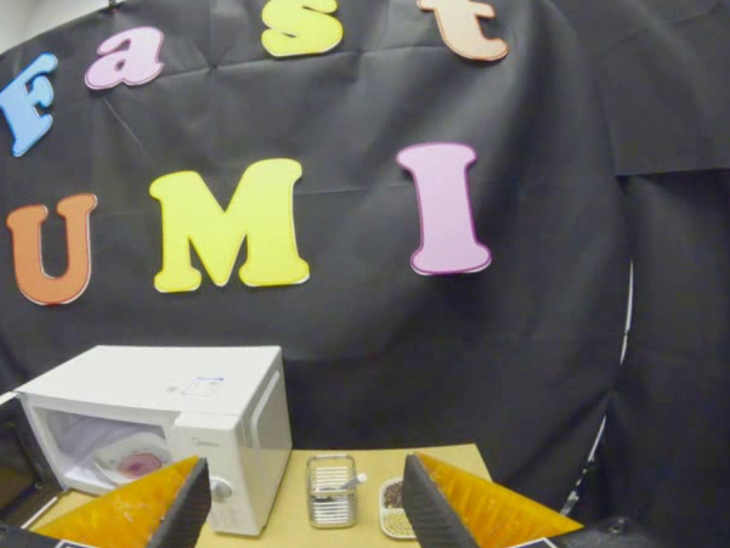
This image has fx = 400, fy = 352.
<question>what's the real distance the microwave oven near 174,413 to the plate near 125,462
[inches]</question>
<answer>10.5 inches.</answer>
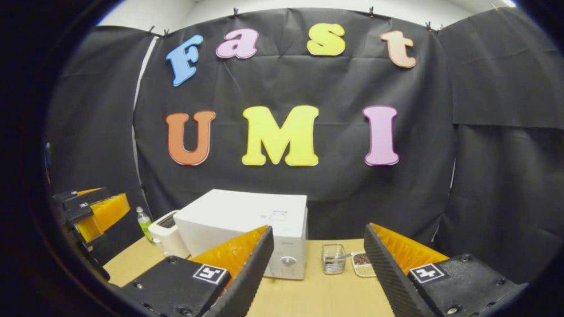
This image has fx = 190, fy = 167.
<question>what's the real distance the closed microwave near 243,228 to the spot at 390,214
[inches]</question>
<answer>29.3 inches.</answer>
